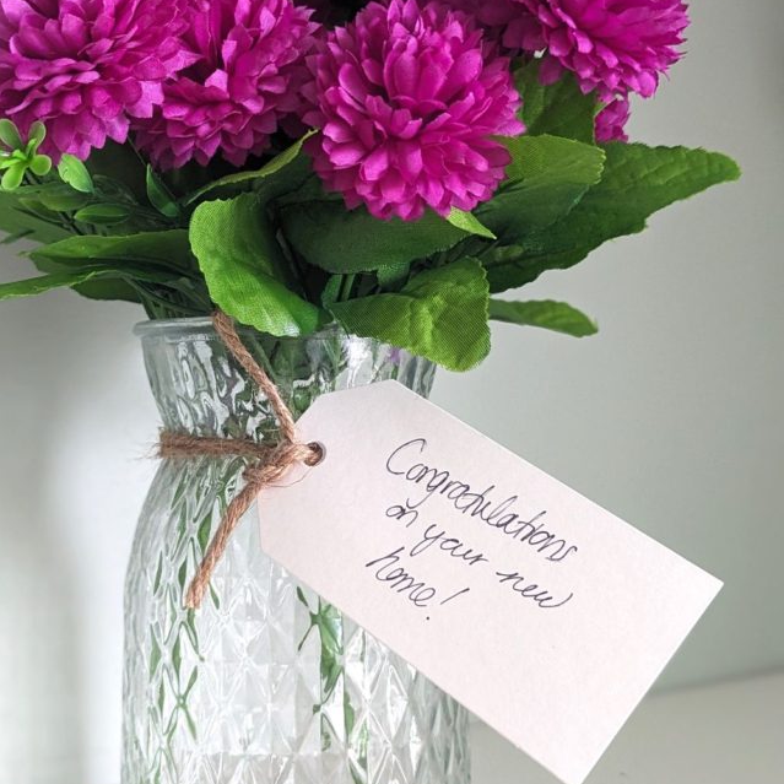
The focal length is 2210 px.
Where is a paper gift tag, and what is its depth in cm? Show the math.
Location: (481, 573)
Opposite edges: (301, 437), (647, 686)
Size in pixels = √((647 − 301)² + (686 − 437)²) = 426 px
Real size ≈ 12.2 cm
Depth = focal length × real size / size in pixels = 2210 × 12.2 / 426 = 63.3 cm
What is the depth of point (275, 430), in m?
0.652
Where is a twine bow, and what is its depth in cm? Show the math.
Location: (242, 448)
Opposite edges: (196, 606), (231, 320)
Size in pixels = √((231 − 196)² + (606 − 320)²) = 288 px
Real size ≈ 8.4 cm
Depth = focal length × real size / size in pixels = 2210 × 8.4 / 288 = 64.5 cm
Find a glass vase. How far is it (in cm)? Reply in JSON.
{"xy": [275, 707], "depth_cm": 66.1}
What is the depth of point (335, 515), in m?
0.641
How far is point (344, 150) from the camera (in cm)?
59.0
